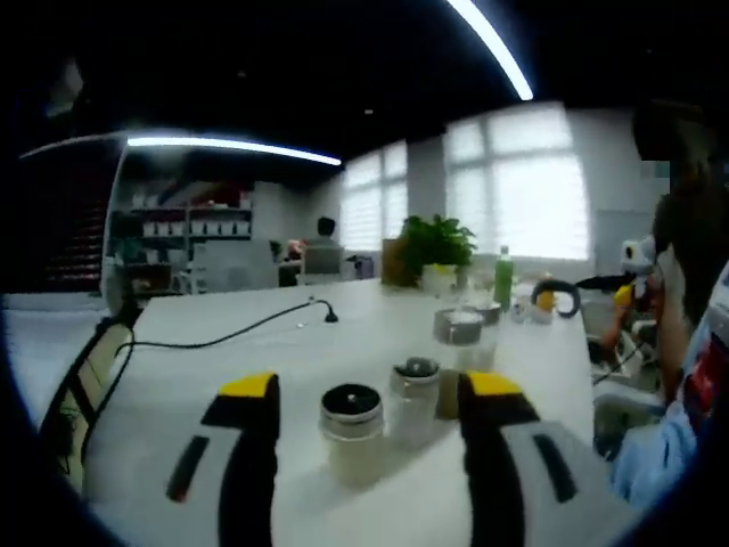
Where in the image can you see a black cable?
(222,339)

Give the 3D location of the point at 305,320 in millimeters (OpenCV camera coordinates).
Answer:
(-179, 137, 623)

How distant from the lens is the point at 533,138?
1859 millimetres

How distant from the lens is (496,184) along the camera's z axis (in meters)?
2.307

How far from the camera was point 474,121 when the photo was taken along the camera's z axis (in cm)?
236.6

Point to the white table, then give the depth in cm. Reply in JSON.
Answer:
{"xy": [194, 376], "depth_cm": 26.5}

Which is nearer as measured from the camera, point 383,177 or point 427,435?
point 427,435

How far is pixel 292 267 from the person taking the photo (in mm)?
3098

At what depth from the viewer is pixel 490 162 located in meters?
2.322

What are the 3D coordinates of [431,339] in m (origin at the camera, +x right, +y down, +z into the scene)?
(0.134, 0.153, 0.505)

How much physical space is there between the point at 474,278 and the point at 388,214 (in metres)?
2.559

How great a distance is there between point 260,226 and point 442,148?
4077mm

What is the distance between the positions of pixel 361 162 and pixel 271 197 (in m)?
2.389

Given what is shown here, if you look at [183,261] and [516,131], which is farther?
[183,261]

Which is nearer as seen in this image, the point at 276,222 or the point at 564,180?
the point at 564,180

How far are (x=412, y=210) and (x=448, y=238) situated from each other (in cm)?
232.1

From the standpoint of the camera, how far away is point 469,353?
224 mm

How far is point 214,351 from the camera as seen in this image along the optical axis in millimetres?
364

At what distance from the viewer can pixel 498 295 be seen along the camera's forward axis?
71.8 centimetres
